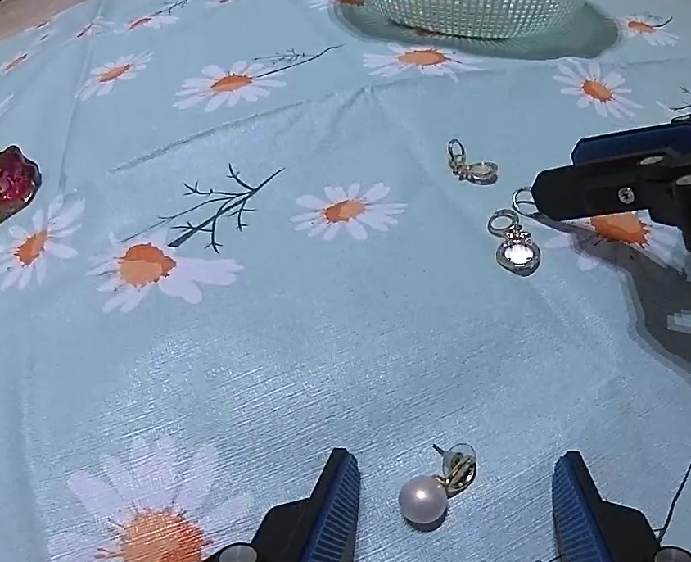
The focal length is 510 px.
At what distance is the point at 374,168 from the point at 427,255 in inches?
2.06

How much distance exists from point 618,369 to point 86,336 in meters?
0.169

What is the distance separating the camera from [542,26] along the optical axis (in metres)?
0.279

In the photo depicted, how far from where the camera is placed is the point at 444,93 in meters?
0.234

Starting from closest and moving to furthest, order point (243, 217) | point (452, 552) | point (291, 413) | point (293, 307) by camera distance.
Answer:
point (452, 552) < point (291, 413) < point (293, 307) < point (243, 217)

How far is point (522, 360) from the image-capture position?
135 mm

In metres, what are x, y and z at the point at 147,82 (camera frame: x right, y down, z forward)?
(-0.123, -0.119, 0.272)

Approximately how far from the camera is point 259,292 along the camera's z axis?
0.158 meters

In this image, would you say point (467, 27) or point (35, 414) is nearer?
point (35, 414)

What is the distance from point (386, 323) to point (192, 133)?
5.65 inches

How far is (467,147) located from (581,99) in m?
0.088

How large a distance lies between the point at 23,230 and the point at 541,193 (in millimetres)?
222

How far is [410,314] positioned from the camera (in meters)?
0.148

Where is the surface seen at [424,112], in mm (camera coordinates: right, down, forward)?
(34, -78, 223)

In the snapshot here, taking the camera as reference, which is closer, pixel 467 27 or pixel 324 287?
pixel 324 287

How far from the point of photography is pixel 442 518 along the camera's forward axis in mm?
111

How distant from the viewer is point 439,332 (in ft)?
0.469

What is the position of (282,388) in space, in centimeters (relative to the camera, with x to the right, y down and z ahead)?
(-1.8, 2.9, 13.5)

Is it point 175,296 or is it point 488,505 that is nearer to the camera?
point 488,505

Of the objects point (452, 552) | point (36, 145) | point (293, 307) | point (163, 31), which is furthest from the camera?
point (163, 31)

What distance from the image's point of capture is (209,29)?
12.53 inches

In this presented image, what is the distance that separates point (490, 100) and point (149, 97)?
185 mm

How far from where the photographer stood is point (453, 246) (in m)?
0.165
